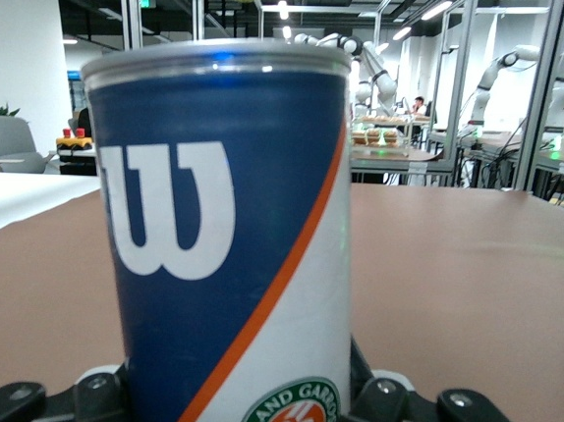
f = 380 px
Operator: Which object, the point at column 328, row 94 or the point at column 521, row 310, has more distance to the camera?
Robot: The point at column 521, row 310
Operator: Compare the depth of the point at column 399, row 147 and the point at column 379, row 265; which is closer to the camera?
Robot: The point at column 379, row 265
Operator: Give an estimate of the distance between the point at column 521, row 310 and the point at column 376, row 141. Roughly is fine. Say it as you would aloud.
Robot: One hundred sixty-six centimetres
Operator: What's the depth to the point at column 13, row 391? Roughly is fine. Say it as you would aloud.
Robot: Ten centimetres
